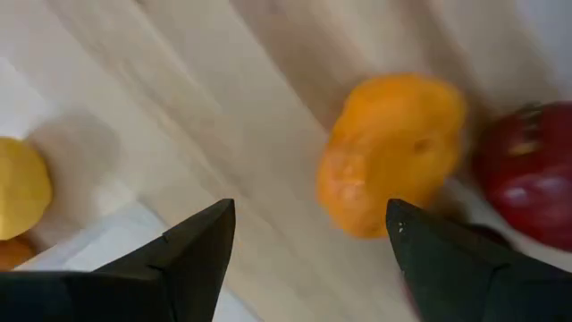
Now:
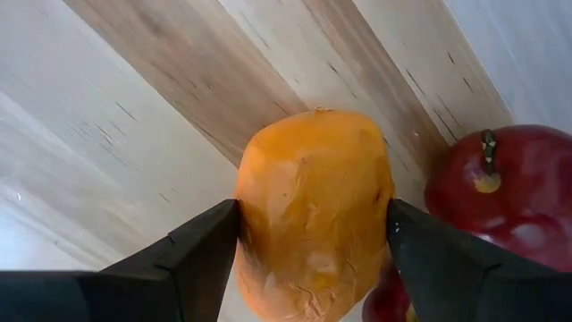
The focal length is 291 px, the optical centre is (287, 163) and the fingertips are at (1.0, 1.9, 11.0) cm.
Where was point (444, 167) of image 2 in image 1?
[491, 136]
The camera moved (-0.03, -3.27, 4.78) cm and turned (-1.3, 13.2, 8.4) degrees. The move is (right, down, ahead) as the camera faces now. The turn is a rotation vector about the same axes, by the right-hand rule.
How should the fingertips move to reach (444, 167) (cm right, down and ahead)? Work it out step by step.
Same point in image 1: (491, 136)
Lens distortion: small
With the camera's turn undone = (491, 136) rotated by (1.3, -13.2, -8.4) degrees = (399, 111)
Disparity in y = 111 - 167 = -56 px
Pixels from centre = 111 - 163 = -52 px
Depth = (focal length · move down - pixels from centre · move ahead) / disparity = (291 · (-3.27) - (-52) · 4.78) / (-56) = (-951.57 - (-248.56)) / (-56) = -703.01 / (-56) = 12.6 cm
Right of the camera = (x - centre x) · depth / focal length = (444 - 287) · 12.6 / 291 = 6.8 cm
Down from the camera = (y - centre y) · depth / focal length = (167 - 163) · 12.6 / 291 = 0.2 cm
Offset = (right, down, depth) - fingertips = (6.8, 0.2, 12.6) - (1.0, 1.9, 11.0) = (5.8, -1.7, 1.6) cm
Between the fingers? no
